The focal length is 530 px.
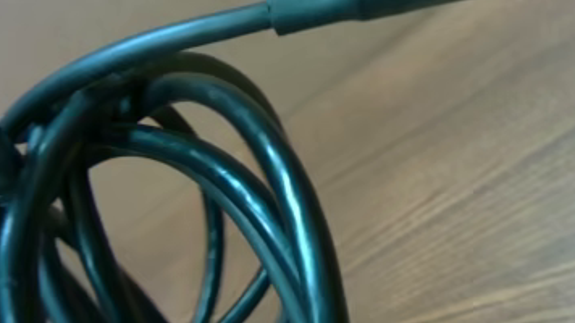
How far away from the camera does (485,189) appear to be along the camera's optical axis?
477 millimetres

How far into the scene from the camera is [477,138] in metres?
0.51

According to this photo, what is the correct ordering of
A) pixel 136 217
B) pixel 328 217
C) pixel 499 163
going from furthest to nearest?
1. pixel 136 217
2. pixel 328 217
3. pixel 499 163

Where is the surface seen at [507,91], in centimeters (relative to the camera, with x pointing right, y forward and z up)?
(22.3, 50.6, 7.2)

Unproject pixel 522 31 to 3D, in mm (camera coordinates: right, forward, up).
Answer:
(248, 526, 138)

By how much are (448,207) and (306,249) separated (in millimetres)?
453

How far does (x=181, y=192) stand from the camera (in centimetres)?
97.9

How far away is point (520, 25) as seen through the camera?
0.53m

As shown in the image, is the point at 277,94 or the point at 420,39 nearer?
the point at 420,39

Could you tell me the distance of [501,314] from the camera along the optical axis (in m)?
0.41

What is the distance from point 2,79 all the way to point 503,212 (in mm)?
704

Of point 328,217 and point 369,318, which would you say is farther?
point 328,217

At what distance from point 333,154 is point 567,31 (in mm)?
317

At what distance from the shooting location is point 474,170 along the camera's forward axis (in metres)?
0.50

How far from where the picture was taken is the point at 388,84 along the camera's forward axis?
662 millimetres

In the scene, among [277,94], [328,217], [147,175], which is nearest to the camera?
[328,217]

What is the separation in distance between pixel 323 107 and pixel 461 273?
1.194 ft

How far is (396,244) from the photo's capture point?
20.98 inches

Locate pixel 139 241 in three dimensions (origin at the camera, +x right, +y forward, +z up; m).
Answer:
(-0.270, 1.024, -0.150)

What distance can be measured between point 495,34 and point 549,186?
20.8 cm

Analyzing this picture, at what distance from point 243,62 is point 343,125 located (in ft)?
0.55

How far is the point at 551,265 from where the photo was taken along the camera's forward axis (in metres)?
0.39
